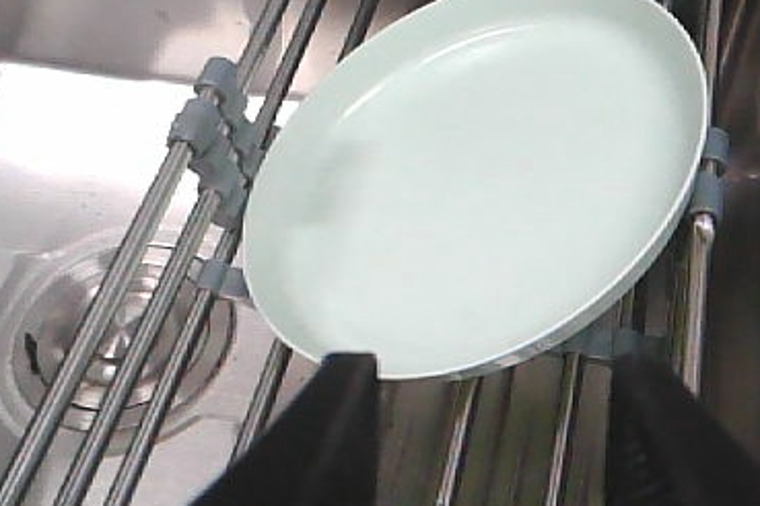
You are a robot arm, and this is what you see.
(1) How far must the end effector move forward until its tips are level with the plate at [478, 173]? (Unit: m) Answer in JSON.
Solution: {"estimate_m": 0.255}
